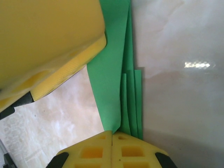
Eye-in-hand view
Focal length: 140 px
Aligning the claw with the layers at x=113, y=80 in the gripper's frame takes 0.0 centimeters to the right and 3.9 centimeters up.
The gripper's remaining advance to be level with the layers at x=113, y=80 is 0.6 centimeters.
